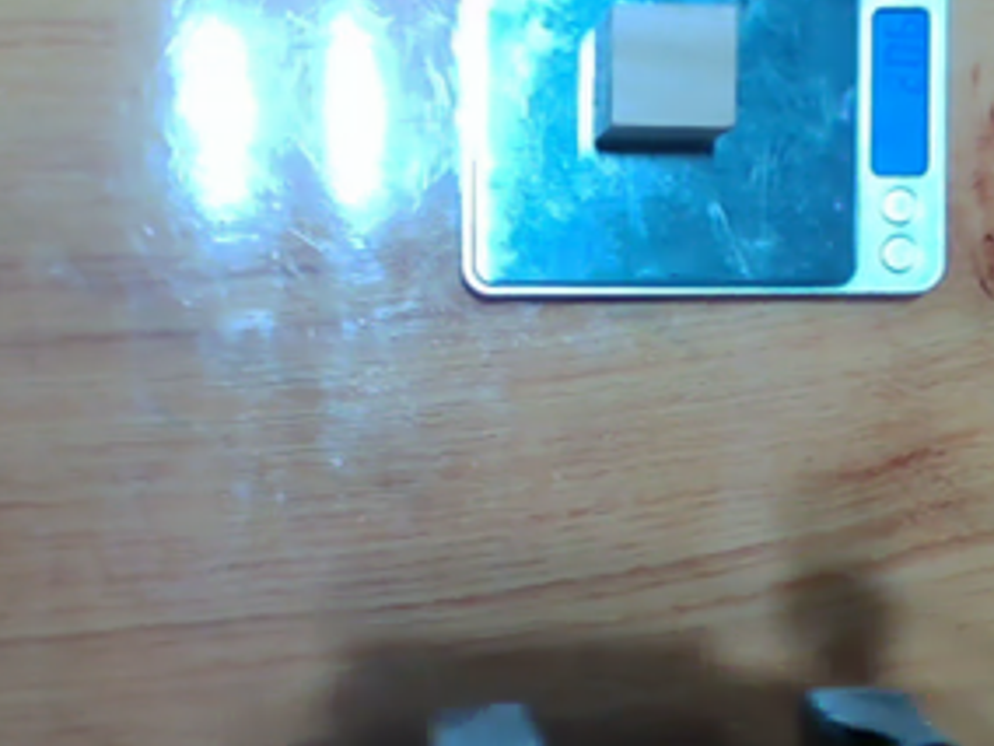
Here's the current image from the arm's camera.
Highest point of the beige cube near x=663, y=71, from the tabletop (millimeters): 46
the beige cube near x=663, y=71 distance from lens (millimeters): 382
